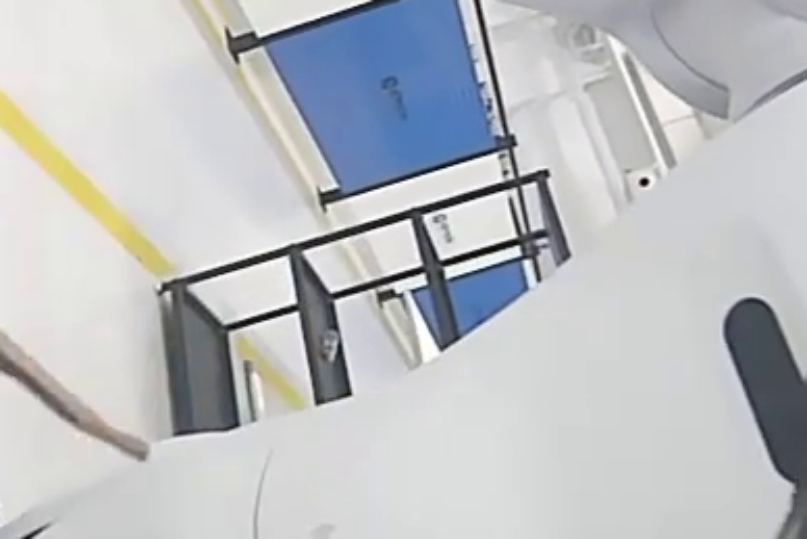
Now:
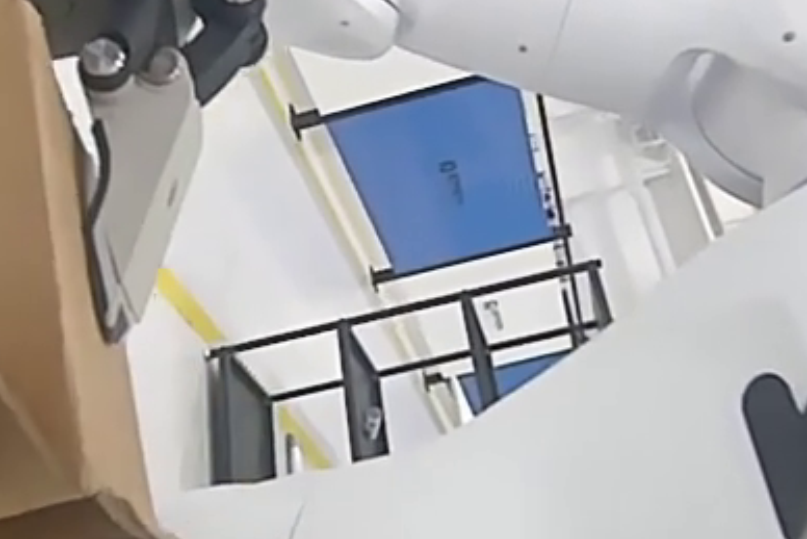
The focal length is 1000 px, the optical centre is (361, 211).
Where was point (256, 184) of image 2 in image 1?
[197, 112]
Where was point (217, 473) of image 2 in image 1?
[178, 412]
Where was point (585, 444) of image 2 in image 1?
[560, 378]
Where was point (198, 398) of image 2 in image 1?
[152, 334]
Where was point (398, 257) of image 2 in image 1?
[344, 176]
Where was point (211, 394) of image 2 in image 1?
[165, 329]
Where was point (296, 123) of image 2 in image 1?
[233, 47]
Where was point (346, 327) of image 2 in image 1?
[297, 252]
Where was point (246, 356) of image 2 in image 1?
[198, 288]
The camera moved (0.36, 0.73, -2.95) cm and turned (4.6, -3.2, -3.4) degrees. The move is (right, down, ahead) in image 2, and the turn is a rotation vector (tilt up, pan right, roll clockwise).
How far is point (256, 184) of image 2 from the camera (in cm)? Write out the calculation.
Match in image 1: (197, 112)
Lens distortion: small
Without the rotation = (197, 112) rotated by (-4.6, 3.2, 3.4) degrees = (258, 185)
Shift in x = 258 − 256 = 2 px, too small to triangulate
Estimated depth ≈ 366.8 cm
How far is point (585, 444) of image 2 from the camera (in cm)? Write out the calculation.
Match in image 1: (560, 378)
Lens distortion: small
Without the rotation = (560, 378) rotated by (-4.6, 3.2, 3.4) degrees = (610, 478)
Shift in y = 478 − 444 = 34 px
Pixels from centre = 478 − 211 = 267 px
Depth = (focal length × move down − pixels from centre × move ahead) ÷ shift = (1000 × 0.73 − 267 × (-2.95)) ÷ 34 = (730 − (-787.65)) ÷ 34 = 1517.65 ÷ 34 = 44.6 cm
